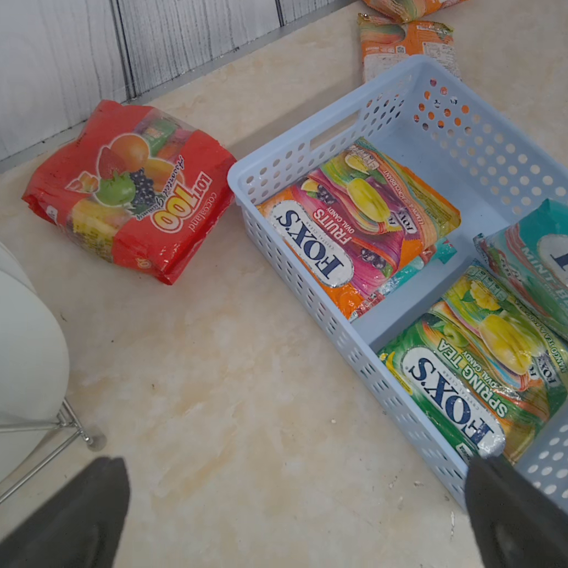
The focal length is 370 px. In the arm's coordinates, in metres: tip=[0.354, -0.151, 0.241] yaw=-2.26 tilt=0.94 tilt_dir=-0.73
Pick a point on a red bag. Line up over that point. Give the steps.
Red bag: pixel (132, 189)
Where the gripper would land: (271, 459)
Error right in the picture ≈ -0.129 m
Error up in the picture ≈ 0.204 m
Picture right, in the arm's axes = (cos(yaw), sin(yaw)) = (cos(-2.26), sin(-2.26)) = (-0.636, -0.772)
Picture up, in the arm's axes = (-sin(yaw), cos(yaw)) = (0.772, -0.636)
Move = error right × picture right + error up × picture up = -0.129 × (-0.636, -0.772) + 0.204 × (0.772, -0.636) = (0.240, -0.030) m
Goal = tip + move = (0.354, -0.151) + (0.240, -0.030) = (0.594, -0.181) m
Length of the move = √(0.240² + (-0.030)²) = 0.242 m
Lined up to begin with (within 0.02 m)? 0.242 ≥ 0.02, so no
